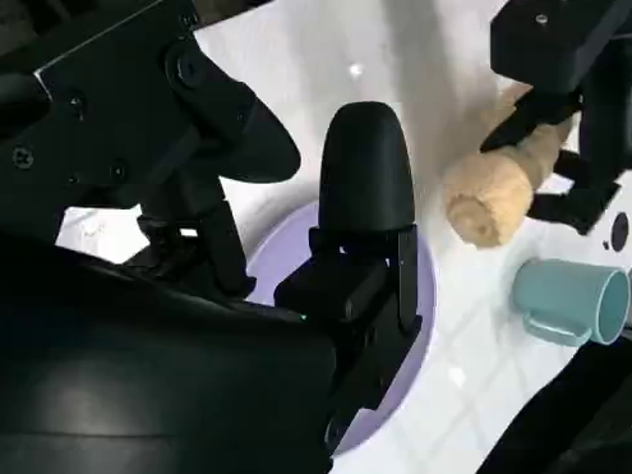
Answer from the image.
Q: Is the separation between the point at column 554, row 183 and the camera under 1200 mm? Answer yes or no.
A: Yes.
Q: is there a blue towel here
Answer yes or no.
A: No.
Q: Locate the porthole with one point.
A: I can't spot any porthole.
Q: What is the direct line distance between the point at column 618, row 168 and the point at column 397, row 394? Answer in millimetres. No need to be exact. Tell me briefly.
A: roughly 262 mm
